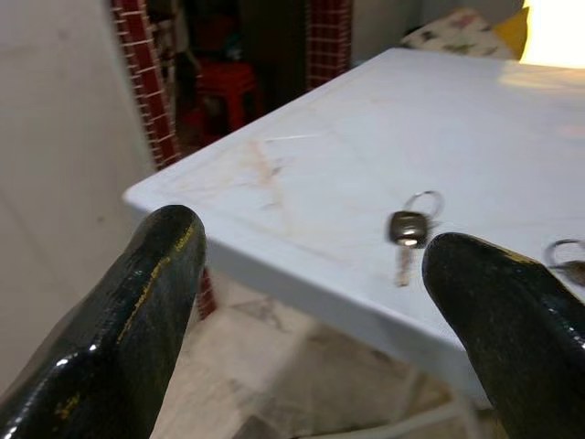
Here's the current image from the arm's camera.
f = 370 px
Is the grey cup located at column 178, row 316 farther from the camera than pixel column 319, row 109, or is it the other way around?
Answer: no grey cup in this image
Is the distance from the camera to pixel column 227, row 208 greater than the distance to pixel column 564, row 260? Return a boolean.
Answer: true
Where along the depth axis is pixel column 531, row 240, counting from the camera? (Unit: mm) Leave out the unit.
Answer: 292
